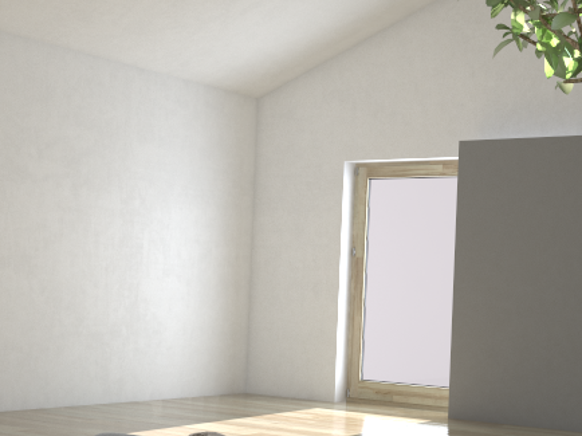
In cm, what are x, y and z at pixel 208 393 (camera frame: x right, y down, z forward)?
(-74, 158, 1064)

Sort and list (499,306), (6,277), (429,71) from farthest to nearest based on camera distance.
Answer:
(429,71) > (499,306) > (6,277)

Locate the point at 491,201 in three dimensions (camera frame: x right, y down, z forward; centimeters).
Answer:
(159, -12, 949)

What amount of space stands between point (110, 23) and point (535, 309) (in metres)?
3.91

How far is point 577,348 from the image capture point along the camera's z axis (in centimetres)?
899

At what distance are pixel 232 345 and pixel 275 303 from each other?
0.55 meters

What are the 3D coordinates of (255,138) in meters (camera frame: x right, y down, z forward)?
(-0.34, -0.74, 11.24)

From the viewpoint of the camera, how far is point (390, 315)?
10.5 metres

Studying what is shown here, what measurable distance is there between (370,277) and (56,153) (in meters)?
3.12

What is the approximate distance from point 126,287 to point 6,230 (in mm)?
1379

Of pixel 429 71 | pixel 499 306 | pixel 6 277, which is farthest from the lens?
pixel 429 71

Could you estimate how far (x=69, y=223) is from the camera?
922 centimetres

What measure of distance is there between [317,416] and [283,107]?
3181mm

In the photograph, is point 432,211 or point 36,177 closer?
point 36,177

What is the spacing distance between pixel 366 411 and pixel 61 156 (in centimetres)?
325

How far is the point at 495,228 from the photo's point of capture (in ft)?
31.0

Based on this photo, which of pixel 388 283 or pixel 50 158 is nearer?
pixel 50 158

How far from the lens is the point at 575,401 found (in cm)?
896

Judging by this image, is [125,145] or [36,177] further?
[125,145]

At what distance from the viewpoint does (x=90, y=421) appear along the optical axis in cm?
822

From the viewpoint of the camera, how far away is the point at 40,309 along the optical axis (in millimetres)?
8970

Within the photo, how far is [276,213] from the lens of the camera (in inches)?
435

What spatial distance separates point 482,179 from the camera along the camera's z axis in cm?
955
